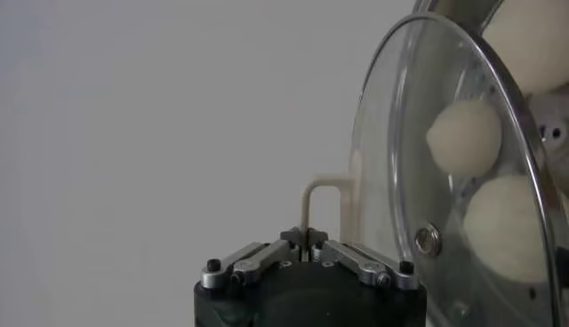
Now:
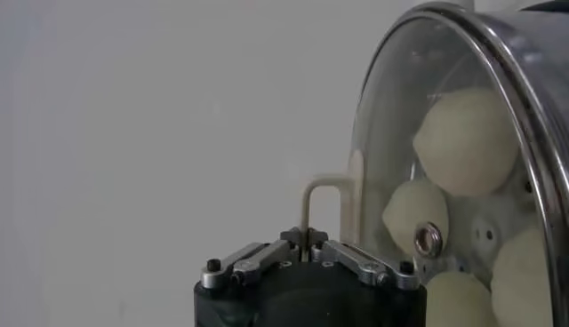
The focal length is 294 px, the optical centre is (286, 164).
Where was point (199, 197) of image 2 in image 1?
[223, 146]
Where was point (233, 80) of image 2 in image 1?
[260, 27]
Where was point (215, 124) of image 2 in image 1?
[241, 72]
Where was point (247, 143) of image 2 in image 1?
[272, 92]
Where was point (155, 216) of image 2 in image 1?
[178, 163]
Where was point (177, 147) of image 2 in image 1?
[202, 94]
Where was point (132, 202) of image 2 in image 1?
[155, 147]
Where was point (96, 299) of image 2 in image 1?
[119, 243]
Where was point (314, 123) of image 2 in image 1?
[340, 74]
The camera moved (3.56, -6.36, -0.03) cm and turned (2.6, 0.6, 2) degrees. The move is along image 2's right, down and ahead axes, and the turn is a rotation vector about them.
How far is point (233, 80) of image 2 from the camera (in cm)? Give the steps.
Same point in image 1: (260, 27)
Lens distortion: small
Corrected for the turn = (260, 27) rotated by (-2.6, -0.6, -2) degrees = (253, 44)
Disparity in y = 44 - 80 = -36 px
Pixels from centre = 44 - 164 = -120 px
Depth = (focal length × move down - pixels from centre × move ahead) / disparity = (294 × (-6.36) - (-120) × (-0.03)) / (-36) = (-1869.84 - 3.6) / (-36) = -1873.44 / (-36) = 52.0 cm
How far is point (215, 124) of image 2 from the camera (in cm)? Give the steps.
Same point in image 1: (241, 72)
Lens distortion: small
Corrected for the turn = (241, 72) rotated by (-2.6, -0.6, -2) degrees = (236, 88)
Disparity in y = 88 - 124 = -36 px
Pixels from centre = 88 - 164 = -76 px
Depth = (focal length × move down - pixels from centre × move ahead) / disparity = (294 × (-6.36) - (-76) × (-0.03)) / (-36) = (-1869.84 - 2.28) / (-36) = -1872.12 / (-36) = 52.0 cm
